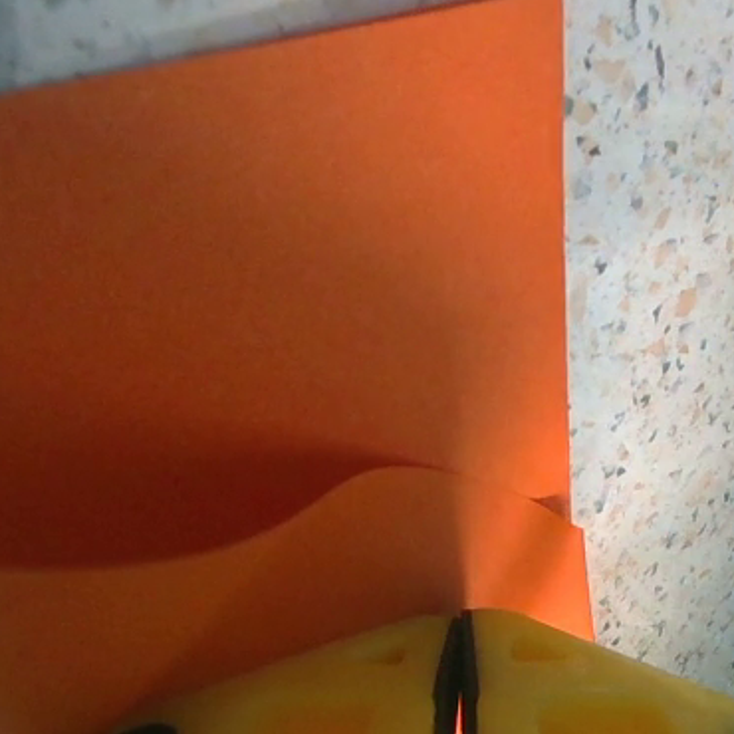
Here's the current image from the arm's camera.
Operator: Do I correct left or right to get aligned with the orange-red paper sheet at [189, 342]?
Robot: Left.
